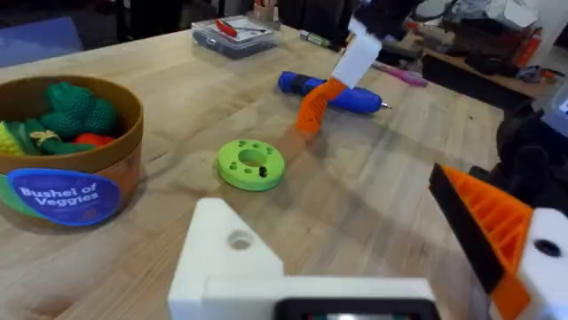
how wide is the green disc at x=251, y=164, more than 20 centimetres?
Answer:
No.
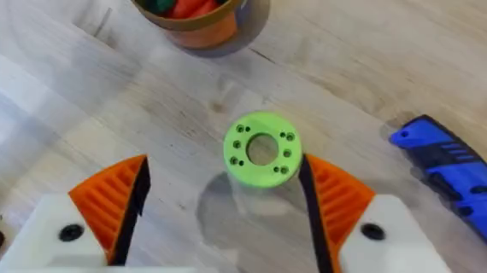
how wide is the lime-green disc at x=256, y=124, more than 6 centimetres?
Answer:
Yes.
